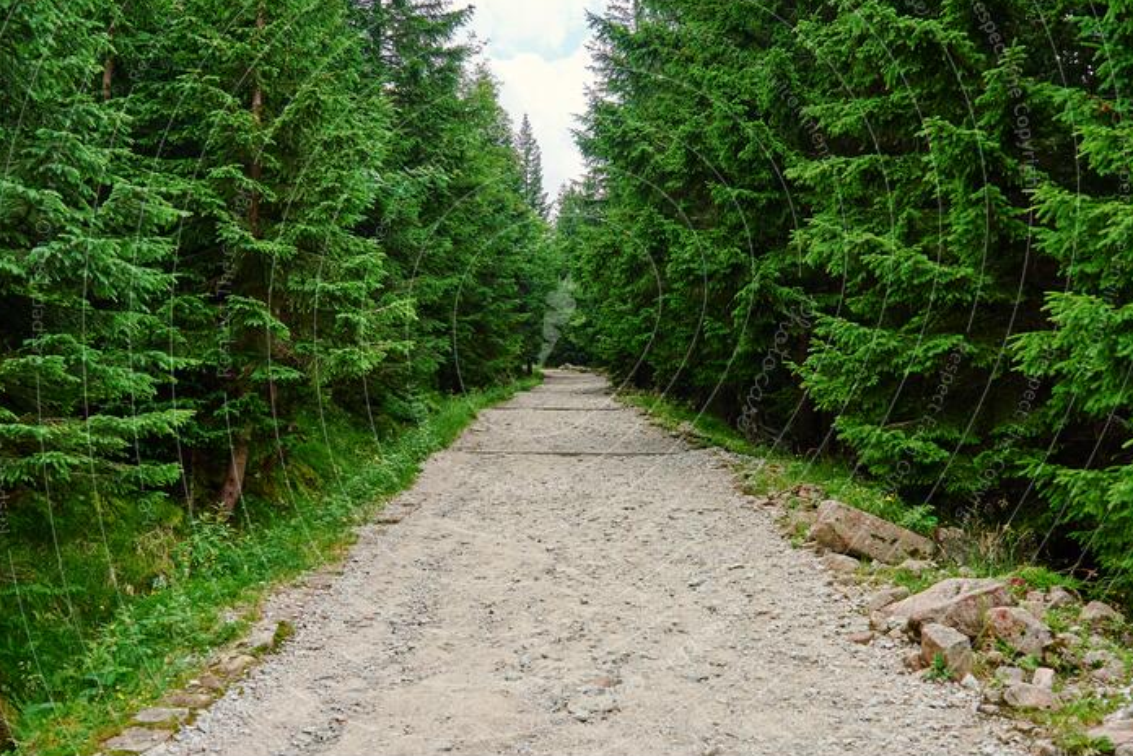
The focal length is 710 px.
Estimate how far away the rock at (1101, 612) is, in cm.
609.4
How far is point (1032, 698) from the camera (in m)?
4.82
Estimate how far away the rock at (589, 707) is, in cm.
534.4
